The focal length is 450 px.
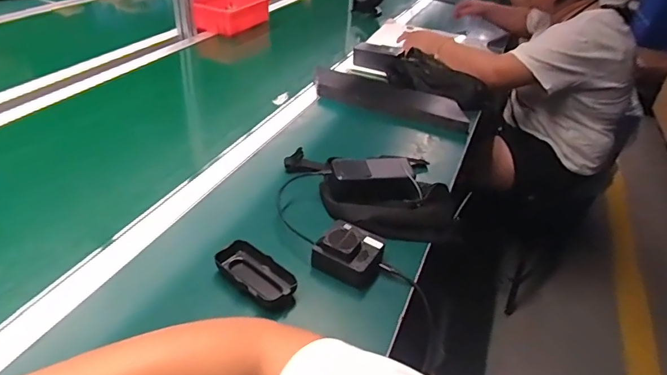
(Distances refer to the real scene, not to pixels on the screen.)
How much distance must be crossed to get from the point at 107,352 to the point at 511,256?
1385mm

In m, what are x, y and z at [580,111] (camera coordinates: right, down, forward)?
(0.666, -0.205, 1.210)

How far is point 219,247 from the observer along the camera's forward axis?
64.6 cm

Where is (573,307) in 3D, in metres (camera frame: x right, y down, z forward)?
(0.904, 0.452, 1.663)

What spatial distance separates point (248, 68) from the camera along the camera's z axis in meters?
1.311

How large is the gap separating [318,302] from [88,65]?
0.860 m

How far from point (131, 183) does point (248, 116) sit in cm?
47.5

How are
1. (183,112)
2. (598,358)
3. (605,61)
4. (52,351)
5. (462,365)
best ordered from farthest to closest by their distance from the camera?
(598,358), (183,112), (605,61), (462,365), (52,351)

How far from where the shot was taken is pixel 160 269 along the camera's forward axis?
0.584 m

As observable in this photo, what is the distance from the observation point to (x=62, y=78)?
0.980m

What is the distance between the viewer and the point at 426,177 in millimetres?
792

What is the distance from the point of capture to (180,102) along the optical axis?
4.140ft

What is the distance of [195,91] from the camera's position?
1.327 meters

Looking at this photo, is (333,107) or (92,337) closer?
(92,337)

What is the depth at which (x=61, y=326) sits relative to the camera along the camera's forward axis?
1.611ft

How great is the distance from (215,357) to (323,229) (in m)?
0.344

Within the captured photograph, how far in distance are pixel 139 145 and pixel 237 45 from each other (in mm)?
456

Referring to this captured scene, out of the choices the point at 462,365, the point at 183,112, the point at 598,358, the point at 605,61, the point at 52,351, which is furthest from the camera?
the point at 598,358

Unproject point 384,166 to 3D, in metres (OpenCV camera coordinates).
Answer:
(0.080, -0.033, 0.706)

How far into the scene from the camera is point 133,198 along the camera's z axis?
96.5cm

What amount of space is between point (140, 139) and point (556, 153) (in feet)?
3.638

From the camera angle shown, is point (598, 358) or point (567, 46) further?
point (598, 358)

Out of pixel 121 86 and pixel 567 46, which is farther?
pixel 567 46
